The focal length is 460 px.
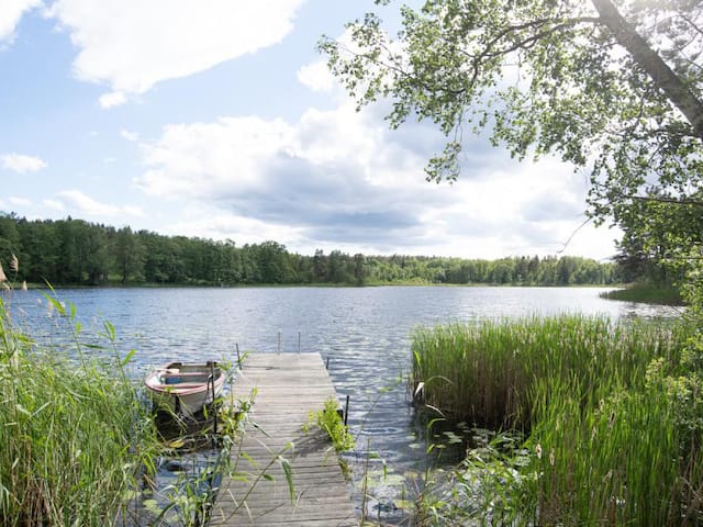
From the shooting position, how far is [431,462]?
829 cm

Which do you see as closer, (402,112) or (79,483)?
(79,483)

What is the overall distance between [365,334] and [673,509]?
1006 inches

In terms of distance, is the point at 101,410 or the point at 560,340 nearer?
the point at 101,410

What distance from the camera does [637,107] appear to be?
6.47 meters

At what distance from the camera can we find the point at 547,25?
8.55 metres

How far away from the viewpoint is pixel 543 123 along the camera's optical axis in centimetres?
730

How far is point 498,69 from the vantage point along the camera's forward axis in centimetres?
1038

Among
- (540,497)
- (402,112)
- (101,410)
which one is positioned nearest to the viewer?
(540,497)

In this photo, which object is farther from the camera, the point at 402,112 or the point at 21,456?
the point at 402,112

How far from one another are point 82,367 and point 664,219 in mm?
7396

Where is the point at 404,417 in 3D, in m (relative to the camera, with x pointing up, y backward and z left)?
(-3.80, -11.29, -1.30)

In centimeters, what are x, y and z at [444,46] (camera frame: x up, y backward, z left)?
(453, -962, -193)

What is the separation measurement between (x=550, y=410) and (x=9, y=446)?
5.22m

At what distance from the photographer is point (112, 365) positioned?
25.2ft

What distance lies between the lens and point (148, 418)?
5.81m

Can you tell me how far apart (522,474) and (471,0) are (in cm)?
848

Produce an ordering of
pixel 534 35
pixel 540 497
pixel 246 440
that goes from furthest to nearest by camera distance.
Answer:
pixel 534 35 → pixel 246 440 → pixel 540 497

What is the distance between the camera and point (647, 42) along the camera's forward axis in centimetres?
589

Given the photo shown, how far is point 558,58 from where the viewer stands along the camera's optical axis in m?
8.78

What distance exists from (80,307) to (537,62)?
45220 mm

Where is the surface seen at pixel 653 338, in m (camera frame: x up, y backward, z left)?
(-1.66, -10.18, -6.62)

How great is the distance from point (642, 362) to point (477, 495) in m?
6.36
